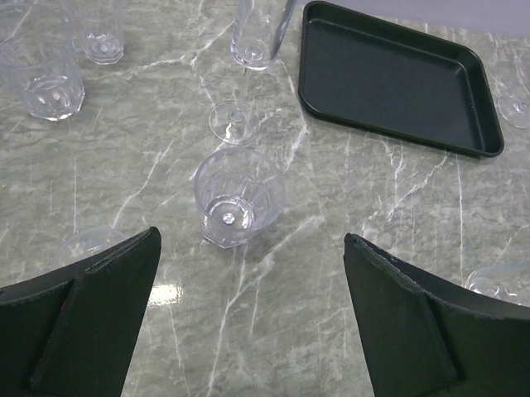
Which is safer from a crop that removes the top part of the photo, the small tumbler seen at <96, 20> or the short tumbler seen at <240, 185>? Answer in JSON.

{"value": "the short tumbler"}

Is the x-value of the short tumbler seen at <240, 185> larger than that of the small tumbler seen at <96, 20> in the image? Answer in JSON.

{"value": "yes"}

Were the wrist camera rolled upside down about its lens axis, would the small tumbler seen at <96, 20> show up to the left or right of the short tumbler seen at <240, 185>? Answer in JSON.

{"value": "right"}

